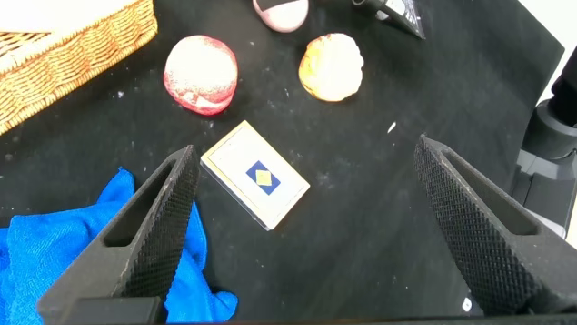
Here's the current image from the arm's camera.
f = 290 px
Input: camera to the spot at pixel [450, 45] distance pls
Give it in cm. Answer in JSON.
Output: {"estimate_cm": 48.4}
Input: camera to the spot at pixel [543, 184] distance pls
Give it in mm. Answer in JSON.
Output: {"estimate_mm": 497}
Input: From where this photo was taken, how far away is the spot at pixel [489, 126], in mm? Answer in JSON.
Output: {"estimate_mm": 456}
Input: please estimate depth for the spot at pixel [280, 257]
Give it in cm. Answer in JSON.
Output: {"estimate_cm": 28.8}
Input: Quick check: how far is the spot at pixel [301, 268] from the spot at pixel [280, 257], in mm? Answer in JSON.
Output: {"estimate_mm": 24}
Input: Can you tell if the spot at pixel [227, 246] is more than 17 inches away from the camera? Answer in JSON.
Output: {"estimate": false}
